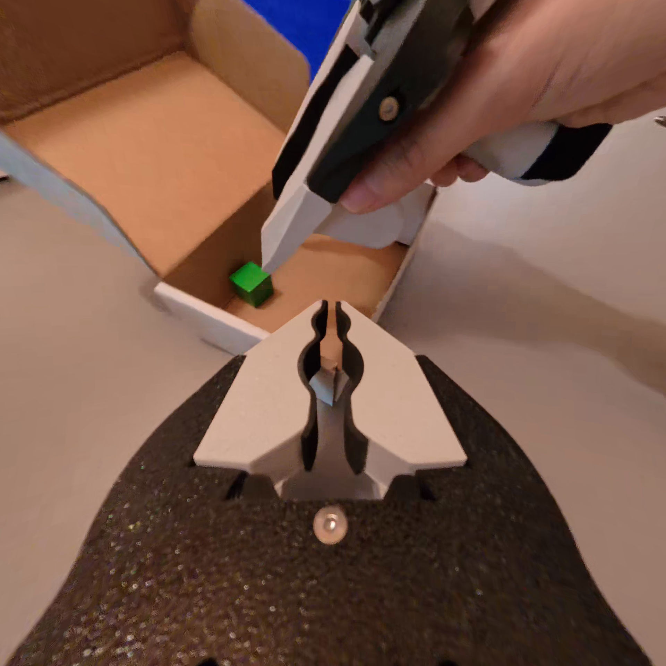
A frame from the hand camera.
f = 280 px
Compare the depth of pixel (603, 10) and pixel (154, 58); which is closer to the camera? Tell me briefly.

Looks like pixel (603, 10).

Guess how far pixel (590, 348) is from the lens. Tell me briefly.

19.0 cm from the camera.

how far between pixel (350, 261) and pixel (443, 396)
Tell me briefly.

That's roughly 16.5 cm.

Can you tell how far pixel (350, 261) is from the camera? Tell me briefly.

Roughly 22.7 cm.

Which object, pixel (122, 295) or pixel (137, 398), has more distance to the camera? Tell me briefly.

Pixel (122, 295).

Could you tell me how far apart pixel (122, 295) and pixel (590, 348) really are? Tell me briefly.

roughly 33.4 cm

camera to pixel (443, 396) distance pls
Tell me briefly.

The depth is 8.1 cm.

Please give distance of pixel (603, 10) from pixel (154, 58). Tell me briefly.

Straight line: 23.1 cm.

